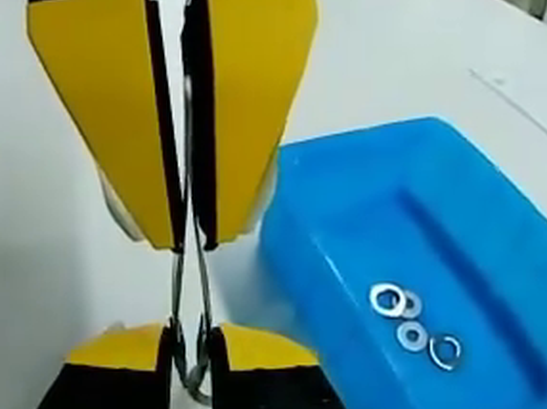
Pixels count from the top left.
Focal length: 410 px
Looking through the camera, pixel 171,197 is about 6.8 centimeters away.
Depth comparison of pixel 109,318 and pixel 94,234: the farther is pixel 94,234.
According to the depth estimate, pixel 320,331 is 15.5 centimeters from the camera.
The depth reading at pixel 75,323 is 15.3 centimeters.
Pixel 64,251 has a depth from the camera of 17.8 centimeters.
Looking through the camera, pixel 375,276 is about 19.7 centimeters away.
